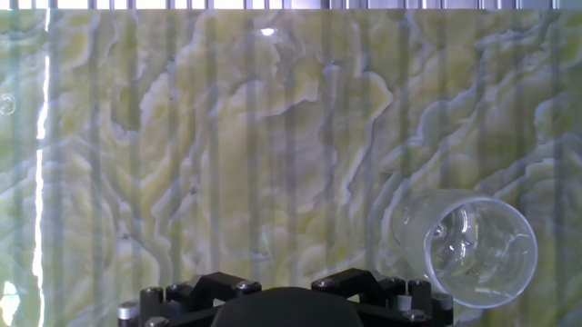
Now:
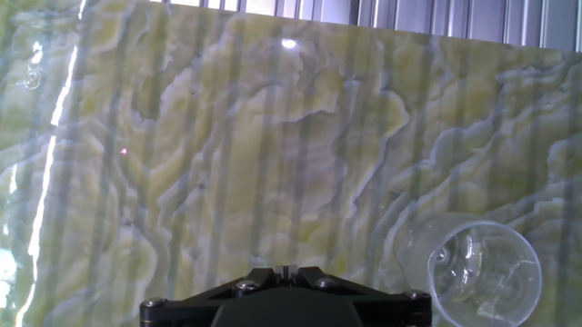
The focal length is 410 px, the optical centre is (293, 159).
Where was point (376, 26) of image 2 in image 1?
[348, 7]
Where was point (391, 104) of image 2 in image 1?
[373, 85]
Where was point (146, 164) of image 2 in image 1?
[135, 176]
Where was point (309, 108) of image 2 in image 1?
[291, 99]
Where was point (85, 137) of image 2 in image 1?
[69, 157]
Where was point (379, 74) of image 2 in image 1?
[358, 56]
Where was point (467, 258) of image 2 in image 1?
[464, 232]
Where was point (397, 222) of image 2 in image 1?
[392, 201]
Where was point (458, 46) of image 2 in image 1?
[434, 18]
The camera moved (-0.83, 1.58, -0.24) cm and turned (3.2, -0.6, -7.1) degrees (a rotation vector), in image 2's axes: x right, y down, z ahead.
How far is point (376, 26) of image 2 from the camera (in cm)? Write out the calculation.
Same point in image 1: (348, 7)
Lens distortion: small
Corrected for the turn = (348, 7) rotated by (-3.2, 0.6, 7.1) degrees = (368, 40)
Shift in y = 40 − 26 = 14 px
Pixels from centre = 40 − 159 = -119 px
Depth = (focal length × move down − pixels from centre × move ahead) ÷ shift = (410 × 1.58 − (-119) × (-0.24)) ÷ 14 = (647.8 − 28.56) ÷ 14 = 619.24 ÷ 14 = 44.2 cm
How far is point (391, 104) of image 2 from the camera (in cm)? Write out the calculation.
Same point in image 1: (373, 85)
Lens distortion: small
Corrected for the turn = (373, 85) rotated by (-3.2, 0.6, 7.1) degrees = (384, 119)
Shift in y = 119 − 104 = 15 px
Pixels from centre = 119 − 159 = -40 px
Depth = (focal length × move down − pixels from centre × move ahead) ÷ shift = (410 × 1.58 − (-40) × (-0.24)) ÷ 15 = (647.8 − 9.6) ÷ 15 = 638.2 ÷ 15 = 42.5 cm
